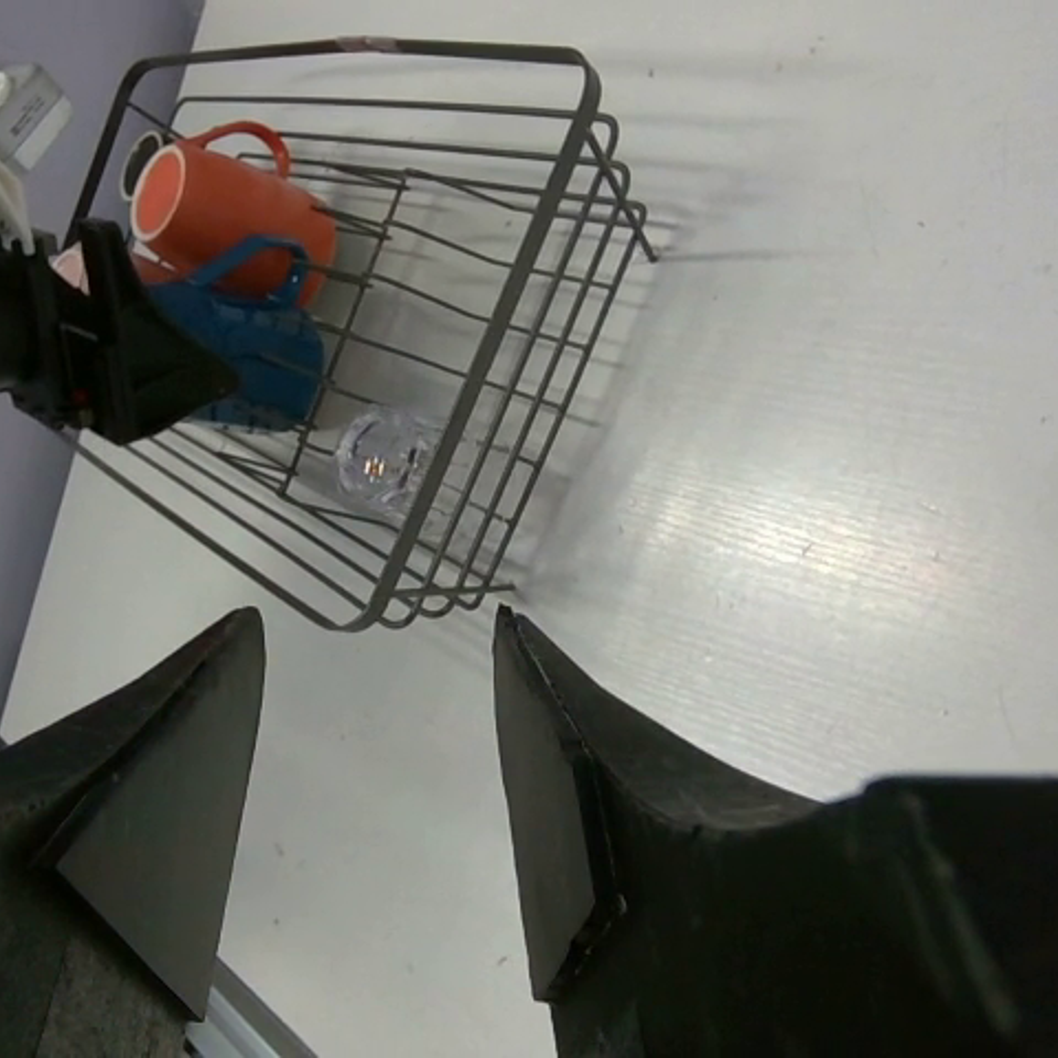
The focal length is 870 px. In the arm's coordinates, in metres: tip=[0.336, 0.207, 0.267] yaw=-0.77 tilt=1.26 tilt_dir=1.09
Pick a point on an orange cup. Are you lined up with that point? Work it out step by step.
Orange cup: at (199, 199)
Where the gripper would land if lowered straight down: (839, 709)
Gap right in the image ≈ -0.259 m
Gap up in the image ≈ 0.282 m
Image right, in the arm's axes = (cos(yaw), sin(yaw)) = (cos(-0.77), sin(-0.77)) = (0.718, -0.696)
Image up, in the arm's axes = (-sin(yaw), cos(yaw)) = (0.696, 0.718)
Move = gap right × image right + gap up × image up = -0.259 × (0.718, -0.696) + 0.282 × (0.696, 0.718) = (0.010, 0.383) m
Goal = tip + move = (0.336, 0.207) + (0.010, 0.383) = (0.346, 0.590) m
Length of the move = √(0.010² + 0.383²) = 0.383 m
Lined up (within 0.02 m)? 0.383 ≥ 0.02, so no
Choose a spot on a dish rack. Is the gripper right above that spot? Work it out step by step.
Dish rack: at (488, 219)
Where the gripper would land if lowered straight down: (839, 709)
Gap right in the image ≈ -0.150 m
Gap up in the image ≈ 0.281 m
Image right, in the arm's axes = (cos(yaw), sin(yaw)) = (cos(-0.77), sin(-0.77)) = (0.718, -0.696)
Image up, in the arm's axes = (-sin(yaw), cos(yaw)) = (0.696, 0.718)
Move = gap right × image right + gap up × image up = -0.150 × (0.718, -0.696) + 0.281 × (0.696, 0.718) = (0.088, 0.306) m
Goal = tip + move = (0.336, 0.207) + (0.088, 0.306) = (0.424, 0.513) m
Length of the move = √(0.088² + 0.306²) = 0.318 m
Lined up (within 0.02 m)? 0.318 ≥ 0.02, so no
